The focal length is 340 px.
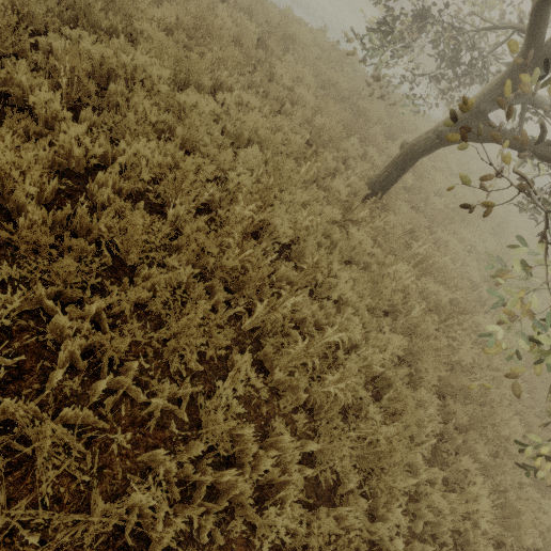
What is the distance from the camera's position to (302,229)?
493cm

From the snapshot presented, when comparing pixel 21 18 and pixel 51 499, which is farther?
pixel 21 18

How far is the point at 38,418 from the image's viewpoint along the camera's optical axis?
2.64 meters

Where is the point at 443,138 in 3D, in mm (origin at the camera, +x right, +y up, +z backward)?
(2837, 2313, -5553)

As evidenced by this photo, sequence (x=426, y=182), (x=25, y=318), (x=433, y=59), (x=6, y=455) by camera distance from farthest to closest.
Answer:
(x=433, y=59), (x=426, y=182), (x=25, y=318), (x=6, y=455)

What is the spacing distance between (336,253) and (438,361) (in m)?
2.24

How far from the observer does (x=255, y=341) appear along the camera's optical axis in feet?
13.4

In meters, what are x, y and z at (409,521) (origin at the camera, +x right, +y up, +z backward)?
(1.56, -2.83, -3.99)

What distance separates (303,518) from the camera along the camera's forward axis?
3001mm

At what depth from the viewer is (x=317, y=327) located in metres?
4.67

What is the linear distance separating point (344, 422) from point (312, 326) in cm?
125

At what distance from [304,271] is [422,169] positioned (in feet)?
20.6

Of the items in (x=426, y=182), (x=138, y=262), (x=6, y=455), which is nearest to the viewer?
(x=6, y=455)

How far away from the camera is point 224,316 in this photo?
3930mm

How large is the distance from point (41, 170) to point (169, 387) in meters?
2.33

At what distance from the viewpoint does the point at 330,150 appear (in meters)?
7.10

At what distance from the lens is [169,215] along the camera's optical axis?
13.0 ft

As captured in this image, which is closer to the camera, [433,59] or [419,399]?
[419,399]

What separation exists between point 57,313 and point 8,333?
1.19 ft

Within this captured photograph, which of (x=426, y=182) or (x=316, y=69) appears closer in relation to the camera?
(x=316, y=69)

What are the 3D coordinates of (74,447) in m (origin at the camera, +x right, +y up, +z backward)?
(-1.51, -1.29, -2.69)

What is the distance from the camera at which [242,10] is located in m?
8.05

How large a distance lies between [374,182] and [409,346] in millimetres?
3301
